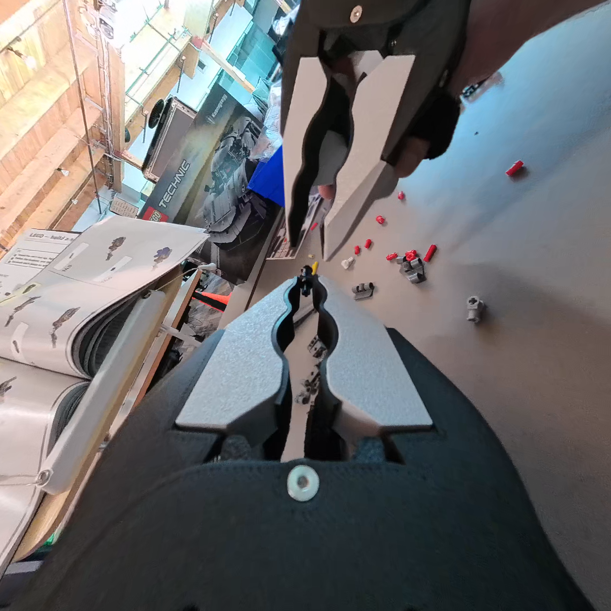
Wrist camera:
the spot at pixel (374, 303) distance to camera: 25.2 cm
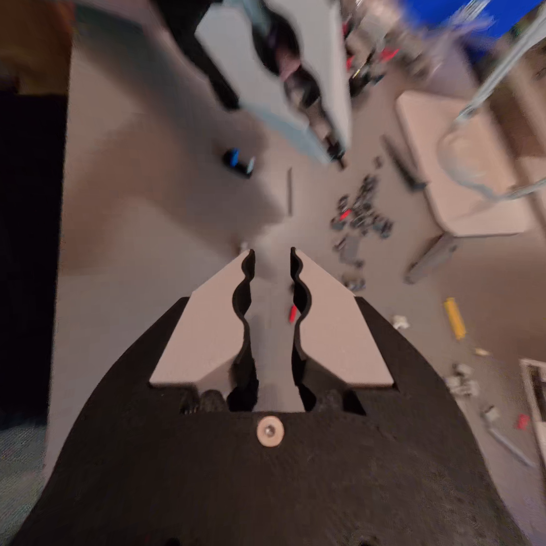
the spot at pixel (215, 253) distance to camera: 20.4 cm
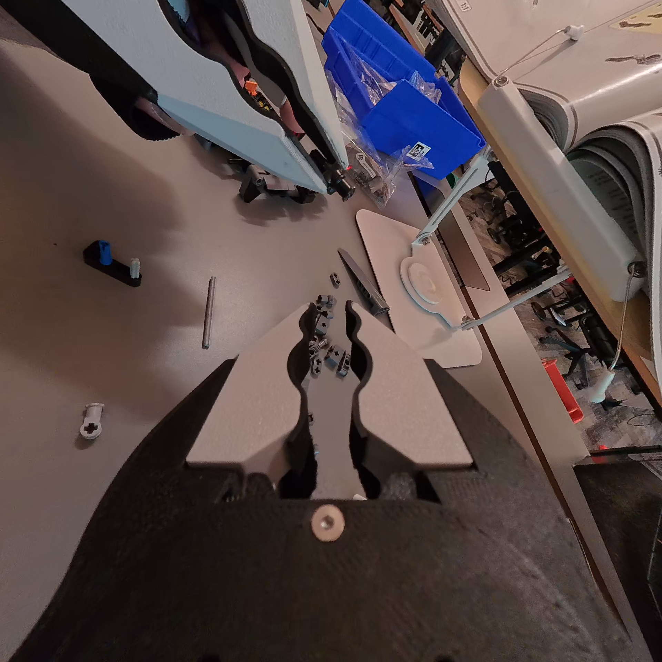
the spot at pixel (399, 257) distance to camera: 37.4 cm
